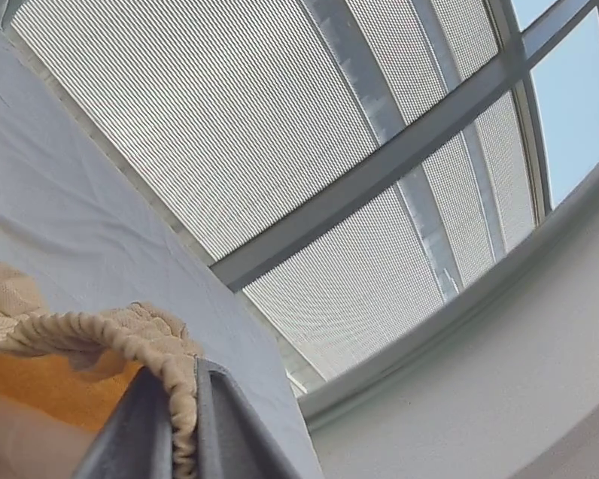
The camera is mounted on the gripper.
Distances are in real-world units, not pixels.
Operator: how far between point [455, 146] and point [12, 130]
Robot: approximately 1.72 meters
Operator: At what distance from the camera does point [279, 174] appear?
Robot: approximately 1.56 meters
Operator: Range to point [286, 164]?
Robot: approximately 1.54 meters
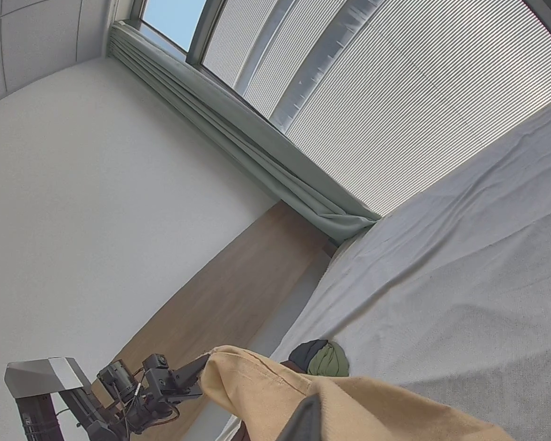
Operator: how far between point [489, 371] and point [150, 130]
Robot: approximately 1.91 meters
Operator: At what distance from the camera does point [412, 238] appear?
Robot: approximately 0.72 meters
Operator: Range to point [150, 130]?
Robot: approximately 1.55 meters
